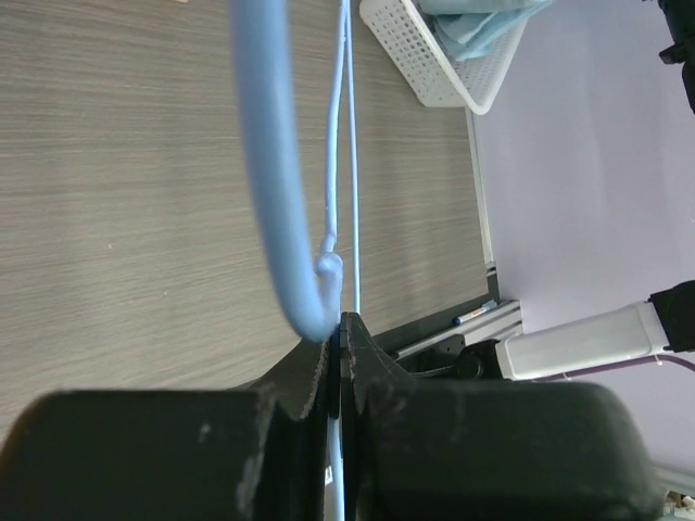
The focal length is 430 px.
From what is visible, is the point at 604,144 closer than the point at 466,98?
No

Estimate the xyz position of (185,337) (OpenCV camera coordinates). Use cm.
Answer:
(-17.3, 7.9, 45.0)

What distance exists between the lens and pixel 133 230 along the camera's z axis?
421mm

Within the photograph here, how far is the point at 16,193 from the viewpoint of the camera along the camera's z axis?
0.36 meters

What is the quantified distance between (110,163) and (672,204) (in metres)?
0.79

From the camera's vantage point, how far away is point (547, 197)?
0.81 m

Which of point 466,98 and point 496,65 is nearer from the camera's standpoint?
point 466,98

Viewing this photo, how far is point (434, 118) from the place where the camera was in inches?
29.07

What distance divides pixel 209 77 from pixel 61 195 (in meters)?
0.20

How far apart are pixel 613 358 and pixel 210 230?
1.547 feet

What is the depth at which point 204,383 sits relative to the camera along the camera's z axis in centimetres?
46.0

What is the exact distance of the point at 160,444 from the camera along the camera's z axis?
0.100 feet

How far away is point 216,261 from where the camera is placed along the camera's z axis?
1.559 feet

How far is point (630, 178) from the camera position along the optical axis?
703 mm

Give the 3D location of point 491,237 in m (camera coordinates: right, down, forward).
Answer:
(0.302, -0.054, 0.900)

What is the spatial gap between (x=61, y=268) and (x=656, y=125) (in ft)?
2.72

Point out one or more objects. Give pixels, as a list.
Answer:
- wire (266, 163)

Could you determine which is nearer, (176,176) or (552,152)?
(176,176)
